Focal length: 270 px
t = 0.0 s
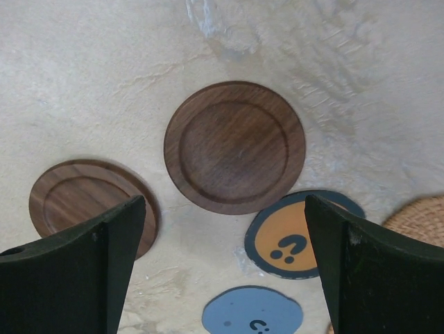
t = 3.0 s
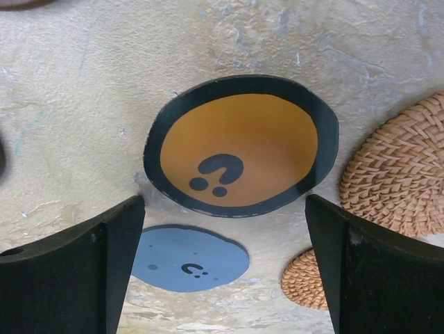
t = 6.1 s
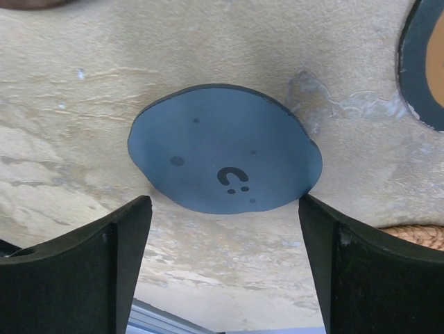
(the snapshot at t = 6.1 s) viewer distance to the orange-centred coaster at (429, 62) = 3.5 inches
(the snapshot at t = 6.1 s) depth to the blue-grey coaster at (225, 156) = 4.8 inches
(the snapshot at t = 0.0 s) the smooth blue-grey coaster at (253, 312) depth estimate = 9.5 inches
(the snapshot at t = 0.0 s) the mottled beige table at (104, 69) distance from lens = 6.1 inches
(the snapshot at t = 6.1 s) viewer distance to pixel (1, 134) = 4.9 inches
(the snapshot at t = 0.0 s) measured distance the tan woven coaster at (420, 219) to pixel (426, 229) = 0.4 inches
